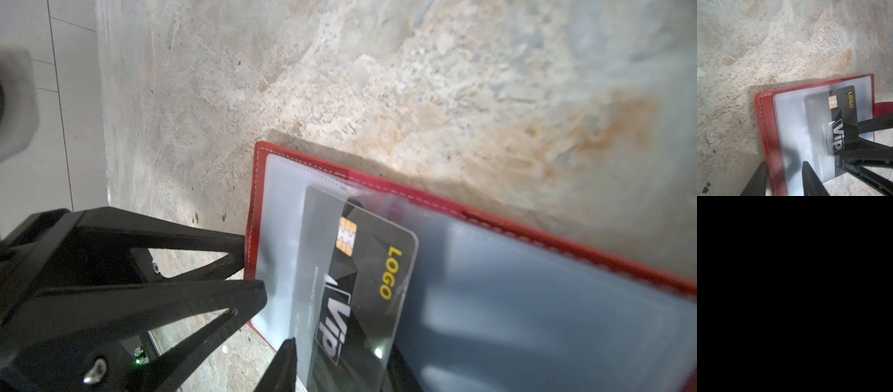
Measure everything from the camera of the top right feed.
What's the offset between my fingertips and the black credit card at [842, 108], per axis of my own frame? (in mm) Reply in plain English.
62 mm to the right, 31 mm up and 39 mm forward to reach the black credit card at [842, 108].
